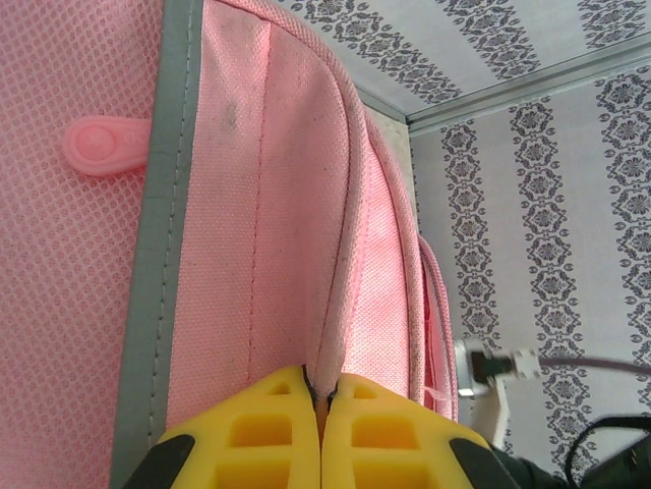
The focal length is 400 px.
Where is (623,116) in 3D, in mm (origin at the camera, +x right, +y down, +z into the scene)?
(489, -211, 636)

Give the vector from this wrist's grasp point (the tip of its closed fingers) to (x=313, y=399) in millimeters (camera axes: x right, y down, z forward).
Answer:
(-2, -5, -16)

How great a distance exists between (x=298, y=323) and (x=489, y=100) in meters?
0.79

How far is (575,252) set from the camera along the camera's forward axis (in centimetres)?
67.7

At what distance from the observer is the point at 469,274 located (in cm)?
78.6

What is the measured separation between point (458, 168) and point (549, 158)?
0.16 m

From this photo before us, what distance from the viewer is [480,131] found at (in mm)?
776

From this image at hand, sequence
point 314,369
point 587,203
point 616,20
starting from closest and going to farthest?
1. point 314,369
2. point 616,20
3. point 587,203

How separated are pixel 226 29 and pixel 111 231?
0.06m

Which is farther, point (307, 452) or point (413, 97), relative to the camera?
point (413, 97)

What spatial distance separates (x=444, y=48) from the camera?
0.60m

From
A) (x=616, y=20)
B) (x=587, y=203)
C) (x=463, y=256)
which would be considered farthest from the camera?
(x=463, y=256)

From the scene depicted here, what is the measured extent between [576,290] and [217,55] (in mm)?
749

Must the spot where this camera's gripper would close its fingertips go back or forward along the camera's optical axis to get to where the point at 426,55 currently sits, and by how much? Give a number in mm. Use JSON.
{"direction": "forward", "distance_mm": 517}

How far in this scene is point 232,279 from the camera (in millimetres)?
97

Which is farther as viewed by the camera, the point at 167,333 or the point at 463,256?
the point at 463,256

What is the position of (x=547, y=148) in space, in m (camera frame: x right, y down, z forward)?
(0.406, -0.176, 0.703)

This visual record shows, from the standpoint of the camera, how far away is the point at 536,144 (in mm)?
714

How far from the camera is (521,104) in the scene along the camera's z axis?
72.9cm

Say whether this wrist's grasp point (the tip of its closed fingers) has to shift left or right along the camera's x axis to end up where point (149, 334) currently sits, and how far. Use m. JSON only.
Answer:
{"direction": "left", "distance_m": 0.036}

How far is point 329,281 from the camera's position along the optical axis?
3.32 inches

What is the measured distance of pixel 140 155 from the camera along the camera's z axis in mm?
94

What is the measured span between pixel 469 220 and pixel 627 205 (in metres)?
0.25

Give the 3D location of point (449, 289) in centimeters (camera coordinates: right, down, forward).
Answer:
(26.4, 8.5, 81.0)

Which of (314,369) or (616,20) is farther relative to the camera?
(616,20)

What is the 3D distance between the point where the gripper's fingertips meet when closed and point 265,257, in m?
0.04
